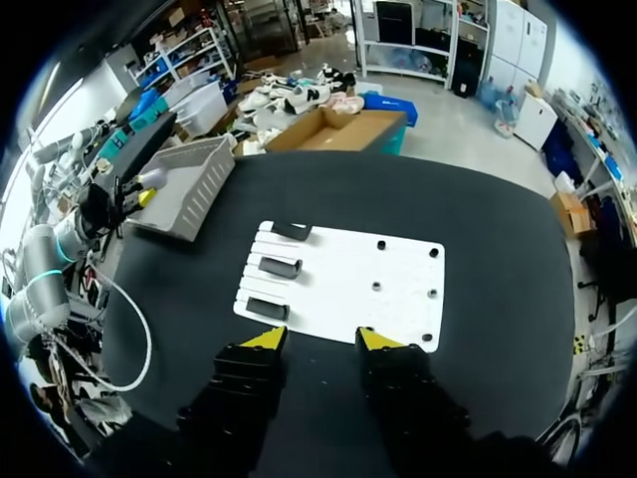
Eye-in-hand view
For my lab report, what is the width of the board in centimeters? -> 16.0 cm.
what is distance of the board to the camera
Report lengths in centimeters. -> 28.0 cm.
